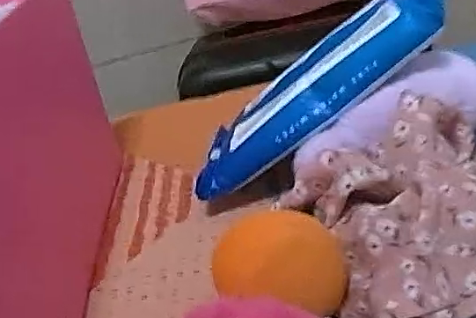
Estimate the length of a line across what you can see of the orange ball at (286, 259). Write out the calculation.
True size: about 4.3 cm
Opposite edges: (215, 244), (348, 272)
Size in pixels = sqrt((348 - 215)^2 + (272 - 244)^2) = 136 px
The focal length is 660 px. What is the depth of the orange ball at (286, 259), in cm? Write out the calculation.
Distance = focal length * true size / size in pixels = 660 * 4.3 / 136 = 20.9 cm
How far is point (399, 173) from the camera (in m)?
0.230
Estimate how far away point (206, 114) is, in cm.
38.7
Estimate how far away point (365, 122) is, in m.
0.254
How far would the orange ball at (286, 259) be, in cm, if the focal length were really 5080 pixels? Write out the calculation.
Distance = focal length * true size / size in pixels = 5080 * 4.3 / 136 = 160.6 cm
